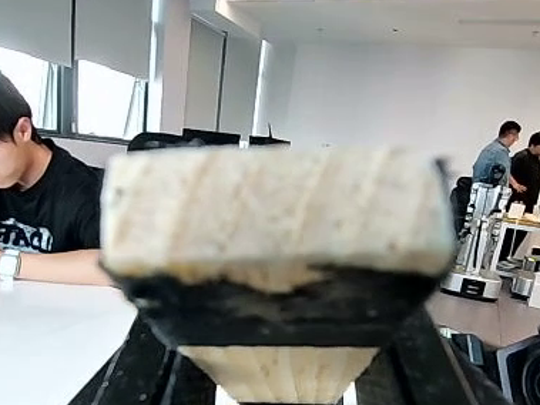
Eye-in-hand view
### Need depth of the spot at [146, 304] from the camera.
5.0 centimeters

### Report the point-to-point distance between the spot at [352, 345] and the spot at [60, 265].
89.5 centimeters

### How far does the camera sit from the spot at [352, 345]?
5.8 centimeters

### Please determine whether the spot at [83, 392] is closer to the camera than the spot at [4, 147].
Yes

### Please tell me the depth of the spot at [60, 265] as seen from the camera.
83.9 centimeters

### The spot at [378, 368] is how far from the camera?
6.7 centimeters

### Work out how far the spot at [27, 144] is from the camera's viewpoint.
91.5 centimeters

